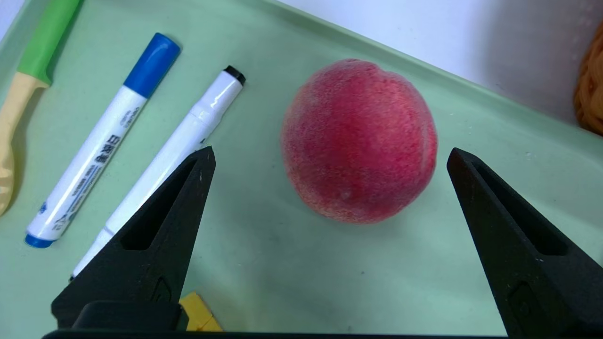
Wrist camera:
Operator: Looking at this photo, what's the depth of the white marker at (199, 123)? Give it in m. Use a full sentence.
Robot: The z-distance from the camera to the white marker at (199, 123) is 0.174 m.
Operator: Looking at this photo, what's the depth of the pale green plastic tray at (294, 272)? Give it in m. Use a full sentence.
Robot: The z-distance from the camera to the pale green plastic tray at (294, 272) is 0.178 m.
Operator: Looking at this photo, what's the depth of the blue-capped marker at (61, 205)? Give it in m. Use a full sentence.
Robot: The z-distance from the camera to the blue-capped marker at (61, 205) is 0.174 m.
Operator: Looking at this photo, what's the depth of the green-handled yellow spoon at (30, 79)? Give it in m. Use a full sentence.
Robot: The z-distance from the camera to the green-handled yellow spoon at (30, 79) is 0.187 m.
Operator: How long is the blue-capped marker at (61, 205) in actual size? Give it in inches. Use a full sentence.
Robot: A ruler laid along the blue-capped marker at (61, 205) would read about 5.6 in.
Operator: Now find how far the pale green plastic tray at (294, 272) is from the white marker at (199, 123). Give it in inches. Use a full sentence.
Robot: Between the white marker at (199, 123) and the pale green plastic tray at (294, 272), the distance is 4.0 in.
